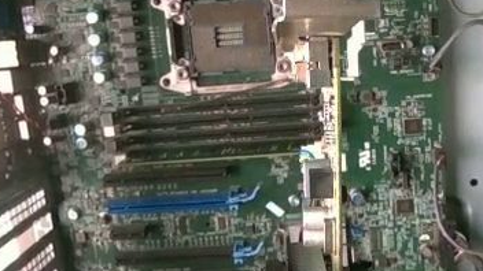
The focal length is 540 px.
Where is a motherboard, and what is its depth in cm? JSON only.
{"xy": [239, 96], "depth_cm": 37.7}
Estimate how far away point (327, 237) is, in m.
0.153
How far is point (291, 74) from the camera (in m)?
0.370
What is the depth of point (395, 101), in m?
0.376
